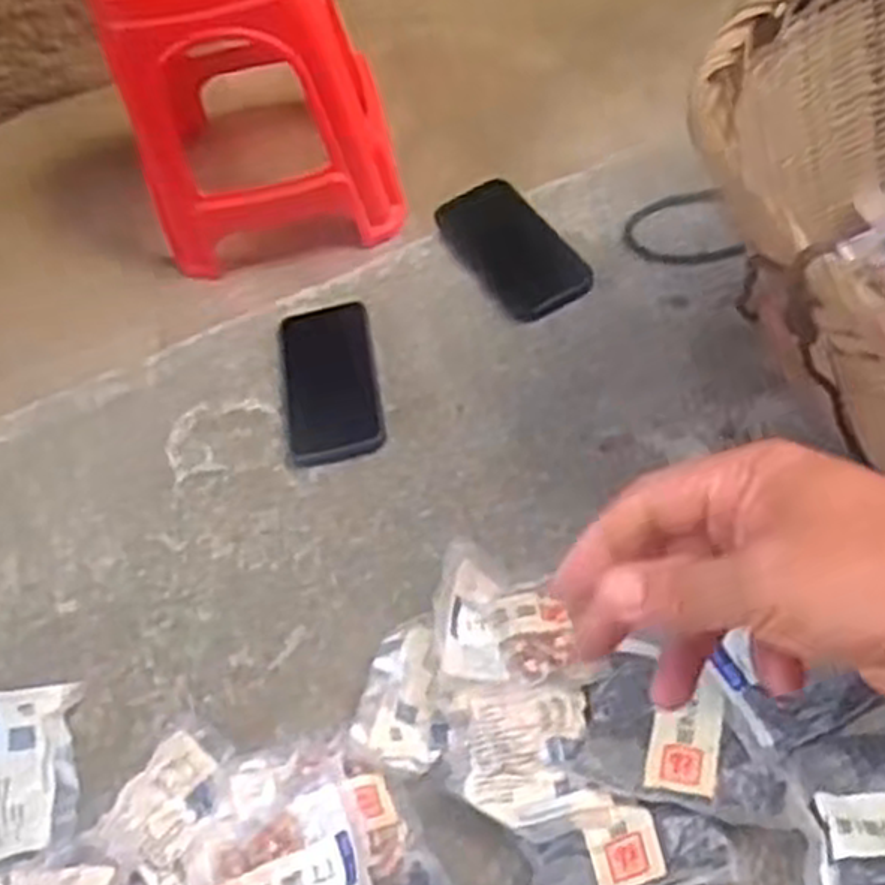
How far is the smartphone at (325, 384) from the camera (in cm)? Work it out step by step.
Edges: (317, 309), (341, 461)
Physical size across the view ≈ 13.2 cm
Apparent size = √((341 - 317)² + (461 - 309)²) = 154 px
Focal length ≈ 1100 px
Depth = focal length × physical size / apparent size = 1100 × 13.2 / 154 = 94.3 cm
